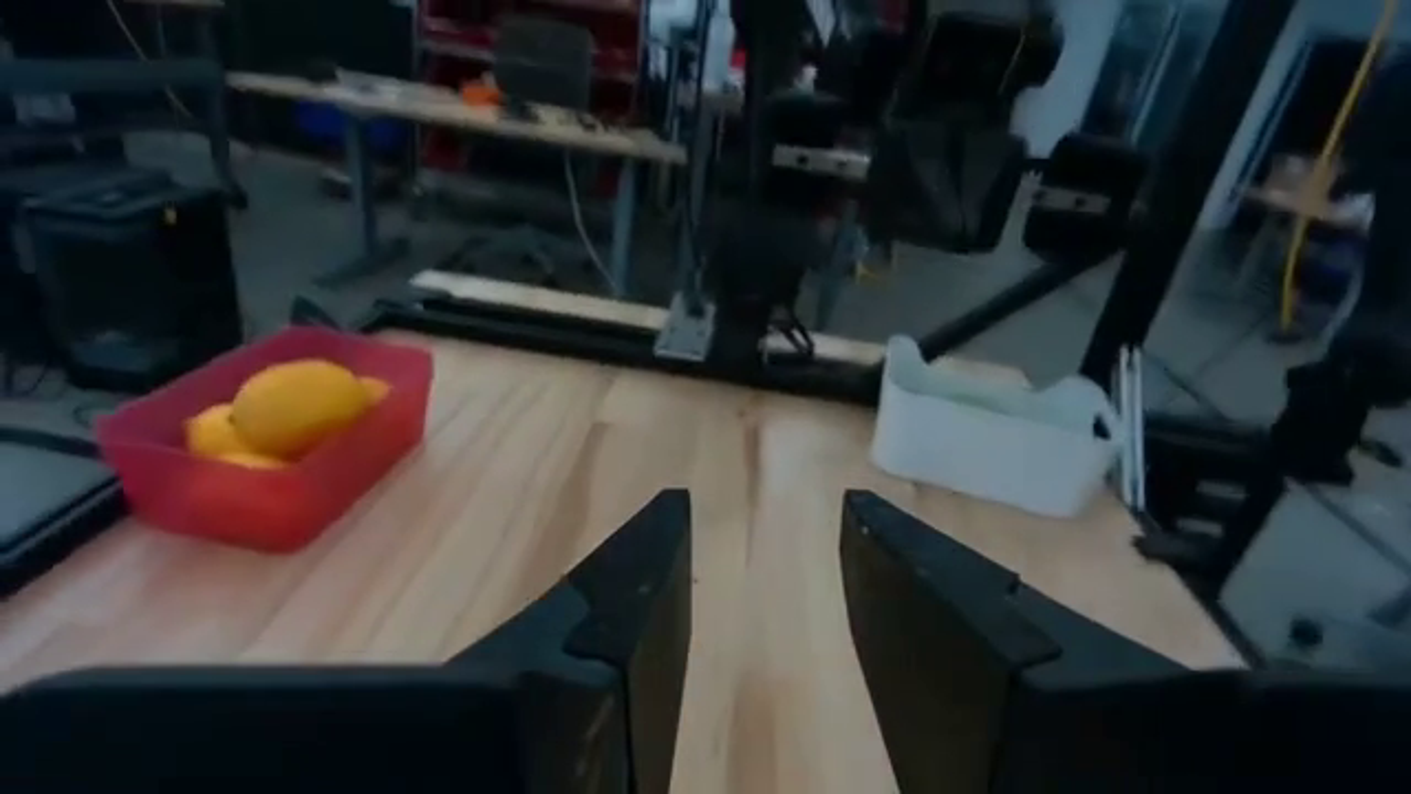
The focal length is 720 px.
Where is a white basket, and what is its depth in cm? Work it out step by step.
Position in the image: (977, 437)
Opposite edges: (879, 405), (1114, 458)
Size in pixels = sqrt((1114 - 879)^2 + (458 - 405)^2) = 241 px
Actual size: about 18.5 cm
Distance from the camera = focal length * actual size / size in pixels = 720 * 18.5 / 241 = 55.3 cm
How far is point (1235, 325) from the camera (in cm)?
357.3
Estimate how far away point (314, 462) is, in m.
0.42
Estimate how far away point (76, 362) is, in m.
2.00
